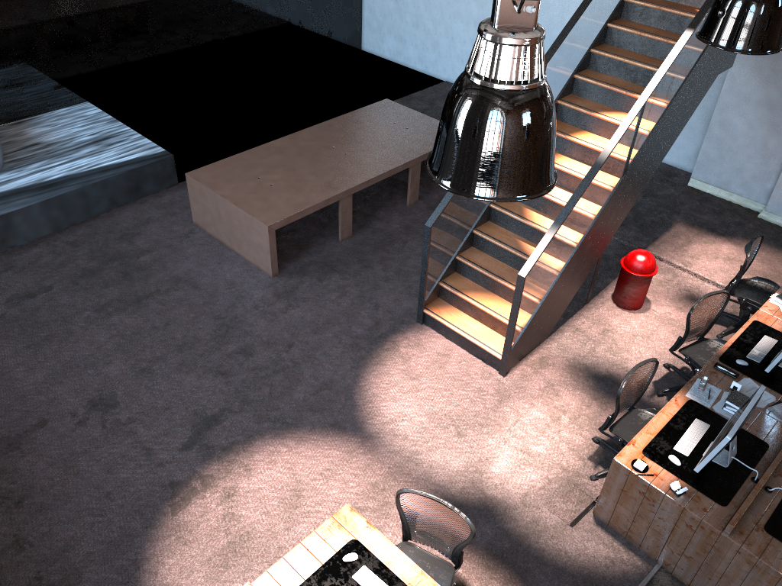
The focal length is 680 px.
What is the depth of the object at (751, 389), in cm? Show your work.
Opposite edges: (739, 381), (769, 403)
Real size ≈ 32.7 cm
Size in the image = sqrt((769 - 739)^2 + (403 - 381)^2) = 37 px
Distance from the camera = focal length * real size / size in the image = 680 * 32.7 / 37 = 601.0 cm
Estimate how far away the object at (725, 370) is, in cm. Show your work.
Opposite edges: (715, 365), (738, 377)
Real size ≈ 23.4 cm
Size in the image = sqrt((738 - 715)^2 + (377 - 365)^2) = 26 px
Distance from the camera = focal length * real size / size in the image = 680 * 23.4 / 26 = 612.0 cm
